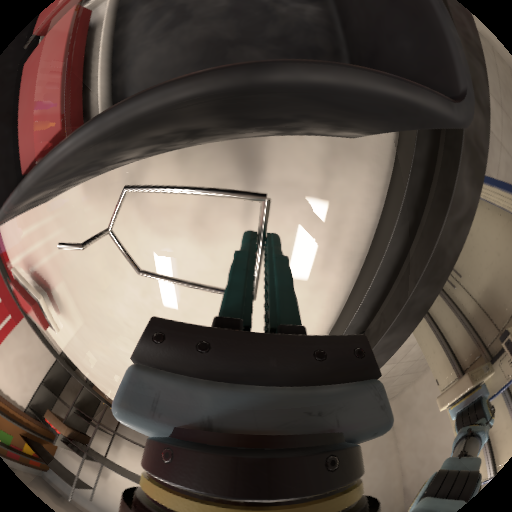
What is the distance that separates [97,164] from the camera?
9.6 cm

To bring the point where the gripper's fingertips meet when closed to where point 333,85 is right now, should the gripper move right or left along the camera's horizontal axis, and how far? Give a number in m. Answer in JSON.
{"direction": "right", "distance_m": 0.017}

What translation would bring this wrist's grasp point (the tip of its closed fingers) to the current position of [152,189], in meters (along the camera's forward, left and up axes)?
(-0.015, 0.097, 0.047)

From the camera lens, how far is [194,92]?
0.039 m

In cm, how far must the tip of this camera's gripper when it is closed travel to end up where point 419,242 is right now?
19.1

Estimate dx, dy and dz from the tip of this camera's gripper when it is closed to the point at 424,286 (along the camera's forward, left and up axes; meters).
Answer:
(0.006, -0.200, -0.050)

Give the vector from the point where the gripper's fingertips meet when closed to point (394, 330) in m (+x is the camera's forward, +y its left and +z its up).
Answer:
(0.043, -0.188, -0.117)

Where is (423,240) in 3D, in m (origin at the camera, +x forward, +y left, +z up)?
(0.170, -0.195, 0.018)

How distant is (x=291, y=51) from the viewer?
0.326 feet

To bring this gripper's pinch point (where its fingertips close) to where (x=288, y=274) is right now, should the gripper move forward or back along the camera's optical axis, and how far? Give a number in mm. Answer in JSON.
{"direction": "back", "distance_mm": 56}

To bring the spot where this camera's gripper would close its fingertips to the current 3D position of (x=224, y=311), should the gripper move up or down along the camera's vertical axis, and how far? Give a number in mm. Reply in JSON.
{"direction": "down", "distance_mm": 37}

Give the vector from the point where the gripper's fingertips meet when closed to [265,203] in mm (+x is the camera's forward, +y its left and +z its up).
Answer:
(-21, -3, 27)

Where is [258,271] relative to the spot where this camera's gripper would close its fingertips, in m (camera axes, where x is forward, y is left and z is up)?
(0.009, 0.002, -0.027)

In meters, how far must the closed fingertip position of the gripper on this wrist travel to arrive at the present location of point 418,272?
0.188

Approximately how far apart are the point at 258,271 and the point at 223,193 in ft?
0.246

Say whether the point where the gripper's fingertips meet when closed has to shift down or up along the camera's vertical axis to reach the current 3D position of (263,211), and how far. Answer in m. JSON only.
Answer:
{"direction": "up", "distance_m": 0.021}

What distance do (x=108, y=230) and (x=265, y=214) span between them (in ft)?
0.595

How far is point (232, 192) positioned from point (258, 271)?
0.241ft

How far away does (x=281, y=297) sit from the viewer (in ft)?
0.305

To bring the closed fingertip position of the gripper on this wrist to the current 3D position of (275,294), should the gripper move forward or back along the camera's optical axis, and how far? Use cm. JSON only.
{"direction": "back", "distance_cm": 7.2}
